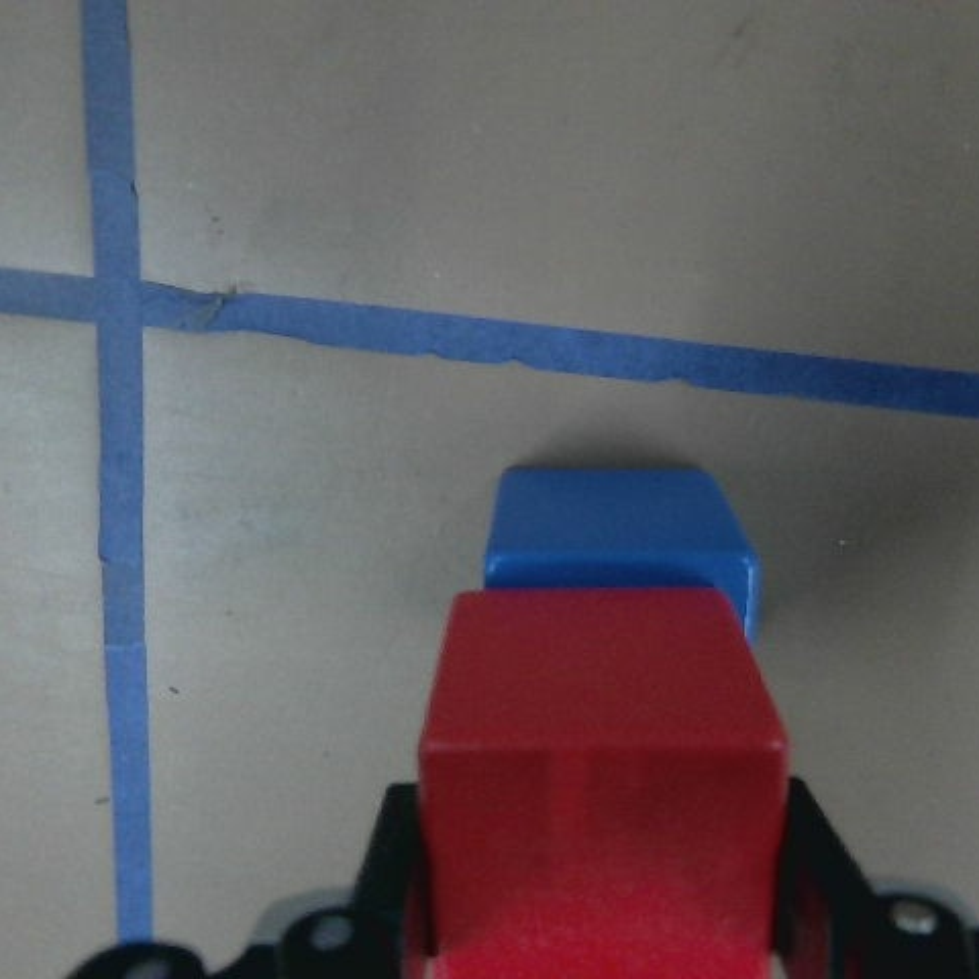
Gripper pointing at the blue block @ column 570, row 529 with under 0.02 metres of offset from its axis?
no
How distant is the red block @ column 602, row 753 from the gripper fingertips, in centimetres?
4.2 centimetres
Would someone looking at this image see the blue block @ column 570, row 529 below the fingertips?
no
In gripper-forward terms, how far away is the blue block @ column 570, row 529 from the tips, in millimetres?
24 millimetres
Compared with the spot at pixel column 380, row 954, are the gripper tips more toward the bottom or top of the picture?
top
